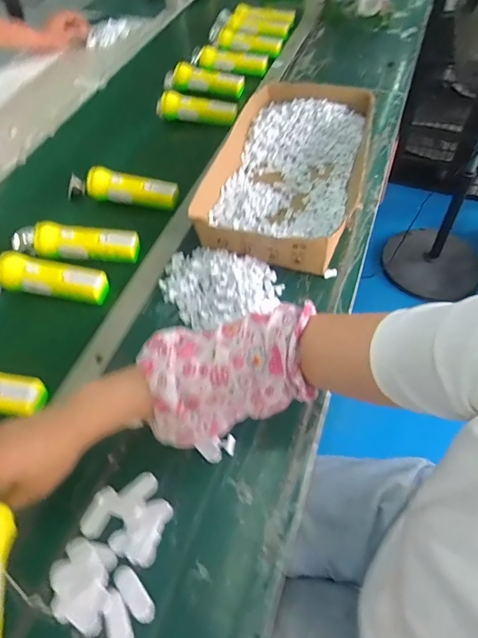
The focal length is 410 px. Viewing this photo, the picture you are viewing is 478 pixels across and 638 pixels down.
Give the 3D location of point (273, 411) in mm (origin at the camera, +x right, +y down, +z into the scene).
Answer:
(38, 101, 443)

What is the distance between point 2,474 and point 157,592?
0.196 m

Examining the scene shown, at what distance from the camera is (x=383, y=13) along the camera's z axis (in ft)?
3.549

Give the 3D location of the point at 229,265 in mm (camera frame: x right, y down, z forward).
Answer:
(-15, -80, 613)

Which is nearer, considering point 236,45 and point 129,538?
point 129,538

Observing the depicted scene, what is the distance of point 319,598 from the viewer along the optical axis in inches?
19.66

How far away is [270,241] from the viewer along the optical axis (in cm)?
60.4

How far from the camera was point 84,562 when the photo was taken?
16.64 inches

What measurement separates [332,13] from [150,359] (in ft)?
4.264

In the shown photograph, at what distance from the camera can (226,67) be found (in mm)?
984

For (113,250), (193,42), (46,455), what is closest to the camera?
(46,455)

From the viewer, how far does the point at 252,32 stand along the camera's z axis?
43.07 inches

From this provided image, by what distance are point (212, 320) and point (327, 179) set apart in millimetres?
370

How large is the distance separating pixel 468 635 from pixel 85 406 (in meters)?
0.335

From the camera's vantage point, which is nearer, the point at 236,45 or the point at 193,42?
the point at 236,45

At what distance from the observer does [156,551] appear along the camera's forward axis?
1.411 feet

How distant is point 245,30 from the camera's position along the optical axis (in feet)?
3.579

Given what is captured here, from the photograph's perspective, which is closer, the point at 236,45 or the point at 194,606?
the point at 194,606

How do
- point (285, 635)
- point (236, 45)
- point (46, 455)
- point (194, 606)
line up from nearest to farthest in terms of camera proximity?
point (46, 455)
point (194, 606)
point (285, 635)
point (236, 45)

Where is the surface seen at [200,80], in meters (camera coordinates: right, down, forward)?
(-0.090, -0.567, 0.966)

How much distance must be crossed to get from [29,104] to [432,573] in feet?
4.576

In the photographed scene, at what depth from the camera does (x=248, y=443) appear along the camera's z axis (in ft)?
1.624

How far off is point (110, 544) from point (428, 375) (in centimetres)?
36.4
